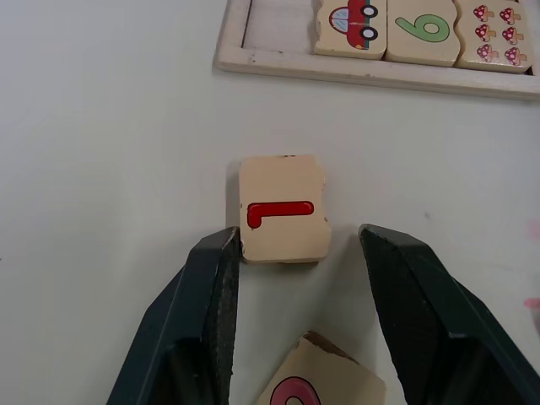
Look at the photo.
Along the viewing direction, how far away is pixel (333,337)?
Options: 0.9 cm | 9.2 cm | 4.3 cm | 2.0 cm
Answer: 9.2 cm
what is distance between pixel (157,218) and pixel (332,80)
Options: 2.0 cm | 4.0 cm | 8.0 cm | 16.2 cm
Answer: 8.0 cm
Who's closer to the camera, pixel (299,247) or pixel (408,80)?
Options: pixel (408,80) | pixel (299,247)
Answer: pixel (299,247)
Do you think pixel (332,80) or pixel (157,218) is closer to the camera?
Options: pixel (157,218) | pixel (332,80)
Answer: pixel (157,218)
